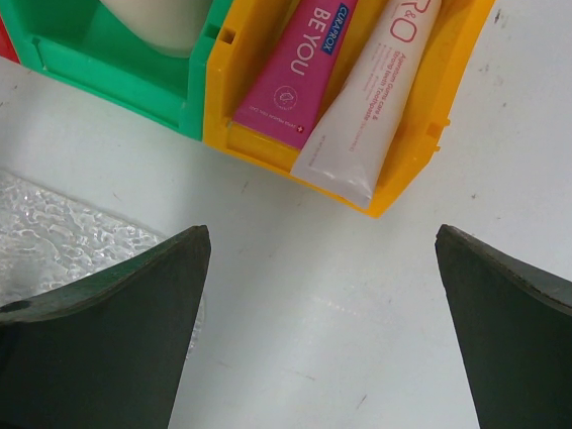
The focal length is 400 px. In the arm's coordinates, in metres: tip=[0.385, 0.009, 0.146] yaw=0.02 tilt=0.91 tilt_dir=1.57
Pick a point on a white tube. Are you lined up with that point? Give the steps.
White tube: pixel (342, 158)
Spot straight below the gripper: (319, 216)
Gap right in the picture: about 0.013 m
Gap up in the picture: about 0.035 m
Picture right, in the arm's axes = (cos(yaw), sin(yaw)) = (cos(0.02), sin(0.02)) = (1.000, 0.020)
Picture up, in the arm's axes = (-sin(yaw), cos(yaw)) = (-0.020, 1.000)
Move = gap right * picture right + gap up * picture up = 0.013 * (1.000, 0.020) + 0.035 * (-0.020, 1.000) = (0.012, 0.035) m
New position = tip + move = (0.385, 0.009) + (0.012, 0.035) = (0.397, 0.044) m
Distance to move = sqrt(0.012^2 + 0.035^2) = 0.037 m
Lined up (within 0.02 m)? 0.037 >= 0.02, so no
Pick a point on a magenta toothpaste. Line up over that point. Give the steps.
Magenta toothpaste: pixel (281, 105)
Spot straight below the gripper: (319, 216)
Gap right in the picture: about -0.022 m
Gap up in the picture: about 0.066 m
Picture right, in the arm's axes = (cos(yaw), sin(yaw)) = (cos(0.02), sin(0.02)) = (1.000, 0.020)
Picture up, in the arm's axes = (-sin(yaw), cos(yaw)) = (-0.020, 1.000)
Move = gap right * picture right + gap up * picture up = -0.022 * (1.000, 0.020) + 0.066 * (-0.020, 1.000) = (-0.023, 0.066) m
New position = tip + move = (0.385, 0.009) + (-0.023, 0.066) = (0.362, 0.075) m
Distance to move = sqrt((-0.023)^2 + 0.066^2) = 0.070 m
Lined up to begin with (within 0.02 m)? 0.070 >= 0.02, so no
